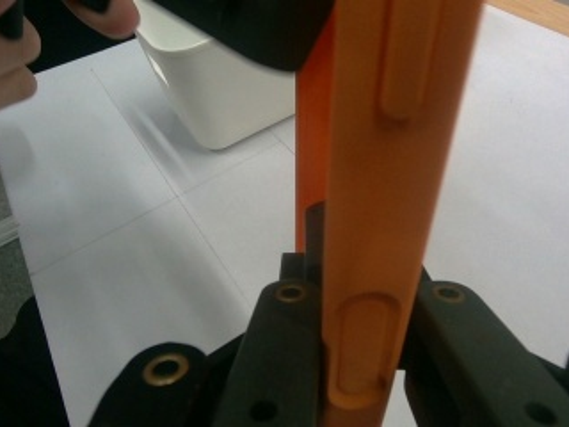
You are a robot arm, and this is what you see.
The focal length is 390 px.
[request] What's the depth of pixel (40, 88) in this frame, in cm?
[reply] Roughly 40.3 cm.
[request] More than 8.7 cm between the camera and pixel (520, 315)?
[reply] Yep.
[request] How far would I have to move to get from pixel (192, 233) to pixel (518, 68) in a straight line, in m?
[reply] Roughly 0.319 m.
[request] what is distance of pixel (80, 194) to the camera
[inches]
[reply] Roughly 12.1 in.
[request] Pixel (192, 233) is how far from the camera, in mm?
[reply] Roughly 271 mm.
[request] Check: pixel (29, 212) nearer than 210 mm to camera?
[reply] Nope.
